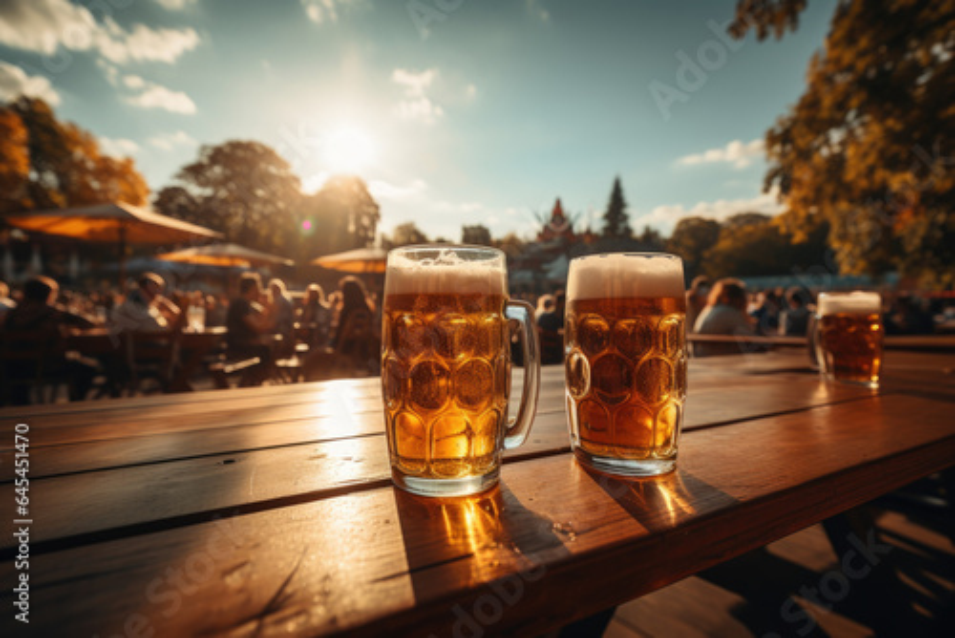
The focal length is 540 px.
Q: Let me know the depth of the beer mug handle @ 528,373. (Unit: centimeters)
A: Its depth is about 41.0 cm.
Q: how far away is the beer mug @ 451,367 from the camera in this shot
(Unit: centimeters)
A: 40.2 cm.
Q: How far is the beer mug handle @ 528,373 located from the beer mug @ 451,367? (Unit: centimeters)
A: About 5.9 cm, straight-line.
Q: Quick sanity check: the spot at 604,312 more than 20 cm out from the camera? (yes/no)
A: yes
